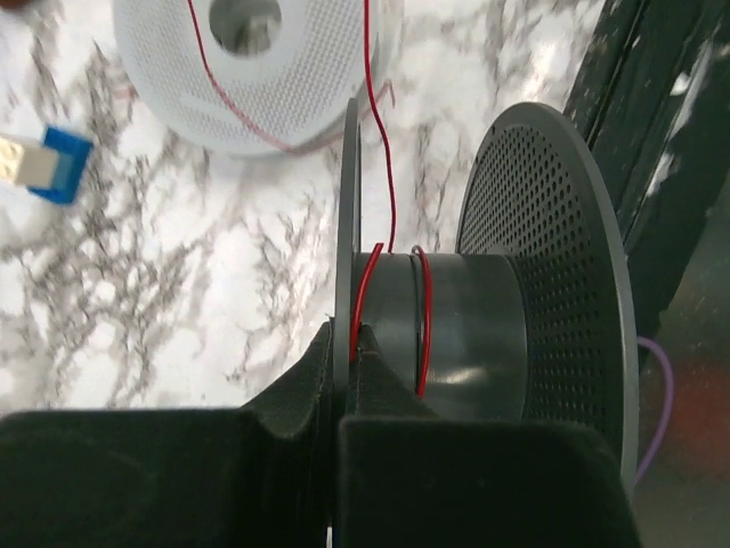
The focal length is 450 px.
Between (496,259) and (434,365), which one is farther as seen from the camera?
(496,259)

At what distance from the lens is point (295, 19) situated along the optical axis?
0.330m

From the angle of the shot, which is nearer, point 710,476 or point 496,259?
point 496,259

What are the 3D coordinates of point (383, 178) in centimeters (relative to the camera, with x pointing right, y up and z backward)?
(1.4, 9.2, -41.1)

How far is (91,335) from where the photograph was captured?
1.446 ft

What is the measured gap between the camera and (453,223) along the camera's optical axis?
16.37 inches

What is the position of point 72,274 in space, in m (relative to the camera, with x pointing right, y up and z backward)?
(-0.289, 0.005, -0.432)

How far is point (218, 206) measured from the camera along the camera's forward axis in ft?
1.373

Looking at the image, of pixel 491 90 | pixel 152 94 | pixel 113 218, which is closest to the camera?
pixel 152 94

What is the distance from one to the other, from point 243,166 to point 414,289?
11.83 inches

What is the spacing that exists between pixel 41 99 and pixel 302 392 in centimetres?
46.9

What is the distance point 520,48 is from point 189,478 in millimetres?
445

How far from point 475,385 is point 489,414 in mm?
13

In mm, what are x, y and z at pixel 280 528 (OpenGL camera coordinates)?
(-11, -31, -55)

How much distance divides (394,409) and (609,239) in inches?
3.01

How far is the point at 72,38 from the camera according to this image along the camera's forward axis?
1.308 ft

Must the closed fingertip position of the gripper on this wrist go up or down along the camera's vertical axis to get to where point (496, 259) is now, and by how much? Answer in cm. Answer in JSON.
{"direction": "up", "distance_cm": 2.7}

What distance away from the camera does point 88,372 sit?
1.466 feet

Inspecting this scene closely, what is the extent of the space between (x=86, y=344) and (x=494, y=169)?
43.1 cm

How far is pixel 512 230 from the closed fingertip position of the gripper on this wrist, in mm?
82

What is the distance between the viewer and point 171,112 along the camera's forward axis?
342 millimetres

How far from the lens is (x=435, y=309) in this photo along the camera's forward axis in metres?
0.162

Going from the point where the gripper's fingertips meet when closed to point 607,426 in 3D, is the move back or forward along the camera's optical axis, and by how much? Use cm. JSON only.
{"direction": "back", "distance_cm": 3.3}

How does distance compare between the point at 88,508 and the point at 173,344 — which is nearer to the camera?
the point at 88,508

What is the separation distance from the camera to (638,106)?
396 millimetres

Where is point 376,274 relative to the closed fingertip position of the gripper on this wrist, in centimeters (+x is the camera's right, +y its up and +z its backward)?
(1.0, 2.1, -1.7)

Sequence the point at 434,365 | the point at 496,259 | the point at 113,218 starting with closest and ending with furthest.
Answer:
the point at 434,365 < the point at 496,259 < the point at 113,218
